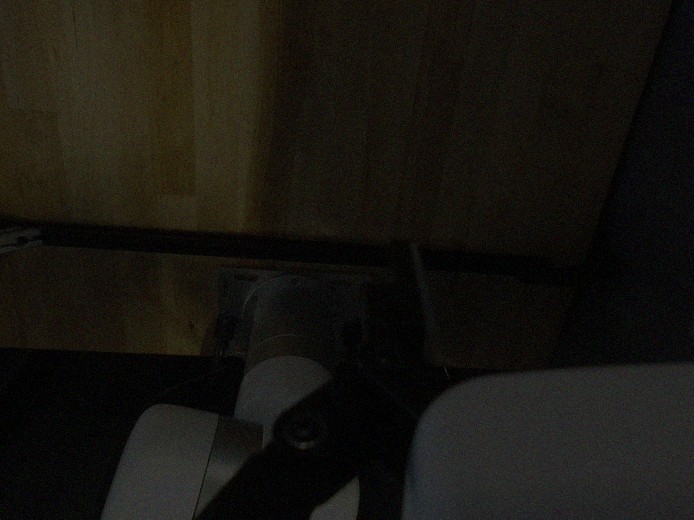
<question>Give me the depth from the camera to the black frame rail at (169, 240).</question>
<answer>22.8 in.</answer>
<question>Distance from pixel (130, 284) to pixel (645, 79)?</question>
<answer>24.8 in.</answer>
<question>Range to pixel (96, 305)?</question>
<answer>24.5 in.</answer>
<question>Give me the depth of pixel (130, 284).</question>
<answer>24.1 in.</answer>
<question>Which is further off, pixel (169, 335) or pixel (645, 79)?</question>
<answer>Pixel (169, 335).</answer>
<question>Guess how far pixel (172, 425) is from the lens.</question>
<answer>14.0 in.</answer>
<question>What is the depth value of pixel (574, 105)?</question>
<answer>22.2 in.</answer>
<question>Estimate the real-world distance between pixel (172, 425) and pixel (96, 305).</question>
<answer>13.0 in.</answer>
